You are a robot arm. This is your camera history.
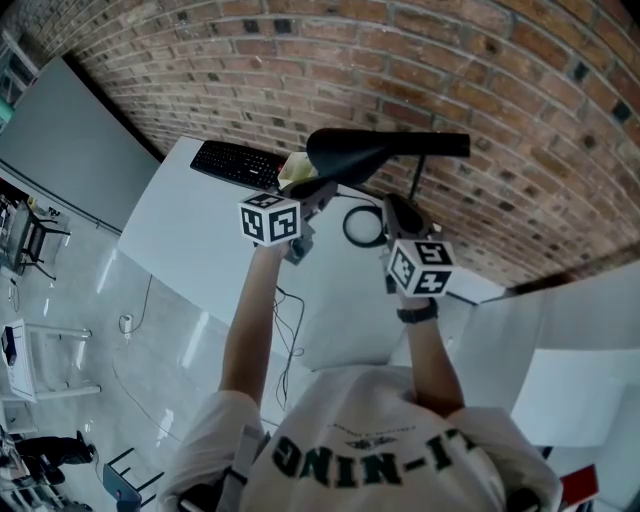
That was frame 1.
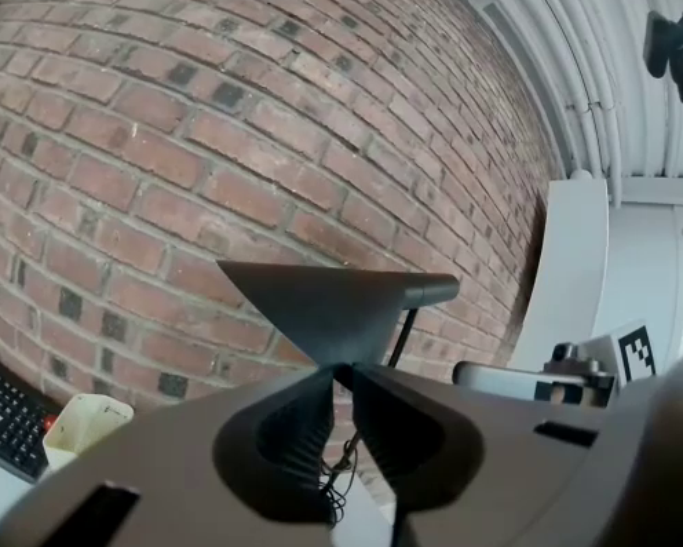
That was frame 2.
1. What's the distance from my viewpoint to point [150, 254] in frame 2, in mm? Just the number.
204
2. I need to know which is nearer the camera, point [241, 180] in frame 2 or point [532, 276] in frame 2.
point [241, 180] in frame 2
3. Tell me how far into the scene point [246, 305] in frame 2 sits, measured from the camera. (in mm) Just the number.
270
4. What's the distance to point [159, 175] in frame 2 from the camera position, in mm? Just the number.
192
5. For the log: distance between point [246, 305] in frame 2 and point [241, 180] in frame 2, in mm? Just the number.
167
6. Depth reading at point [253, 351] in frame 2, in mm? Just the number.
284
